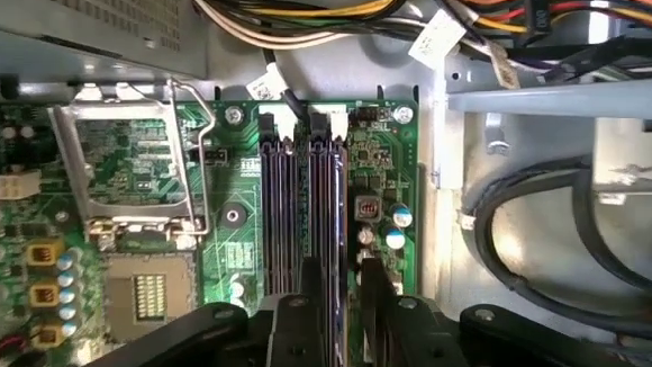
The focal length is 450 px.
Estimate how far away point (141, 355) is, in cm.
8.6
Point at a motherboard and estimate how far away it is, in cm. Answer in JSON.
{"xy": [107, 217], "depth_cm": 18.9}
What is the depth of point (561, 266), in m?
0.215
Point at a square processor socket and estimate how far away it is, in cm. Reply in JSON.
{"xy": [150, 291], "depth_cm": 19.7}
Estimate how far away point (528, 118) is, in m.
0.204
